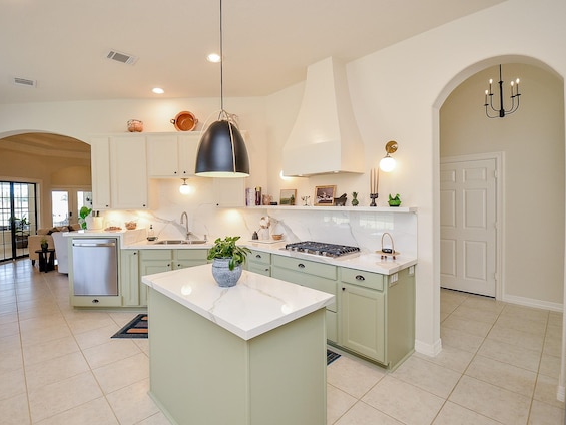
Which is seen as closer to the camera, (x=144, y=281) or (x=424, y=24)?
(x=144, y=281)

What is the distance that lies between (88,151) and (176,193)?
6.56 meters

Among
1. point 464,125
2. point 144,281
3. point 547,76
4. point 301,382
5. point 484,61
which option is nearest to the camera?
point 301,382

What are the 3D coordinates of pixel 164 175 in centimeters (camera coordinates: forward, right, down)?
(422, -169, -52)

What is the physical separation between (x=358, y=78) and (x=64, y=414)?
13.2 ft

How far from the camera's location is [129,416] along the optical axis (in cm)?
208

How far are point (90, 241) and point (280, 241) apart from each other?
2540mm

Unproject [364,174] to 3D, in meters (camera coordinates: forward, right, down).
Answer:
(3.41, 0.90, -0.42)

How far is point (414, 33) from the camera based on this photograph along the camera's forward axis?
2943 mm

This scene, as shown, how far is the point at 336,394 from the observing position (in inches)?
93.0

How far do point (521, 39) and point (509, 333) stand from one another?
290 cm

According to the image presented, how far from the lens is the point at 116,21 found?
8.36 feet

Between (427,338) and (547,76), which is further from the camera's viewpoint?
(547,76)

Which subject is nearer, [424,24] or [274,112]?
[424,24]

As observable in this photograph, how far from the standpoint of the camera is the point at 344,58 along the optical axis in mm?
3384

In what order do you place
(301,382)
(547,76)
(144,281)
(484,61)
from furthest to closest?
(547,76), (484,61), (144,281), (301,382)

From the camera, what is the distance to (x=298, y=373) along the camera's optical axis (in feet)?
5.55

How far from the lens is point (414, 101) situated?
3.00 m

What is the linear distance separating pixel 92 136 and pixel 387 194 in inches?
156

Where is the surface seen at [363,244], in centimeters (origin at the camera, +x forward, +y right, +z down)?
(341, 89, 35)

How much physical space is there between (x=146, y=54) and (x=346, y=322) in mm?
3400

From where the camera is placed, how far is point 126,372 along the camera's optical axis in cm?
261

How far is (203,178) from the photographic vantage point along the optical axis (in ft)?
14.9
